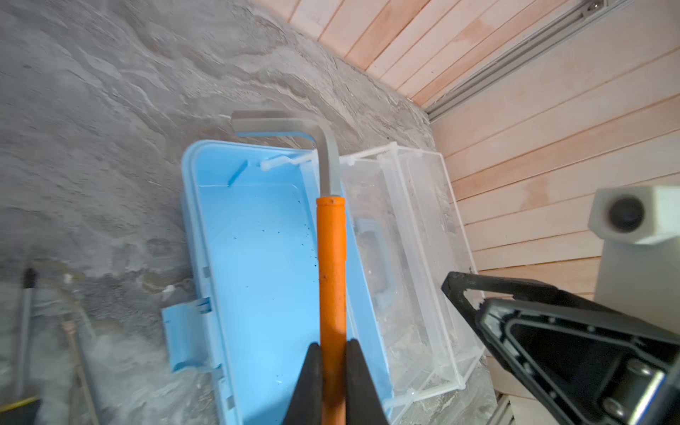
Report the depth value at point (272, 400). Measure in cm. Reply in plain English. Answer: From where the picture was taken, point (272, 400) is about 23.4 cm away.
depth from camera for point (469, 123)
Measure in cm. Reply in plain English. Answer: The depth of point (469, 123) is 66.5 cm.
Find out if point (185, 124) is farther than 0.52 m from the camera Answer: No
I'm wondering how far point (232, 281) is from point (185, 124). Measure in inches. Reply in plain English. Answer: Between point (185, 124) and point (232, 281), the distance is 6.3 in.
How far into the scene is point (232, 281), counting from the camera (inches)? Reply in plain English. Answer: Point (232, 281) appears at a camera distance of 9.3 in.
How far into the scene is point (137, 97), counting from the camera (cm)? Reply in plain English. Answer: From the viewpoint of this photo, point (137, 97) is 22.6 cm away.
